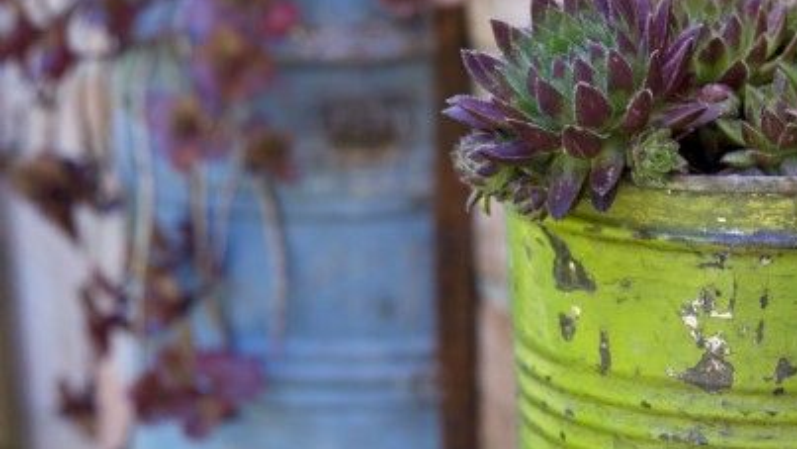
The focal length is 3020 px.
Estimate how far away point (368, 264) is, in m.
0.93
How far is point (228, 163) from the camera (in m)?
0.91
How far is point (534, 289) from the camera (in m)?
0.70
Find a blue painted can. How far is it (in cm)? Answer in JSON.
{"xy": [337, 317], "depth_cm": 93.2}
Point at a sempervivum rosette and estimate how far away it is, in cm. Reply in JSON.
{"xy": [582, 97], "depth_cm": 65.0}
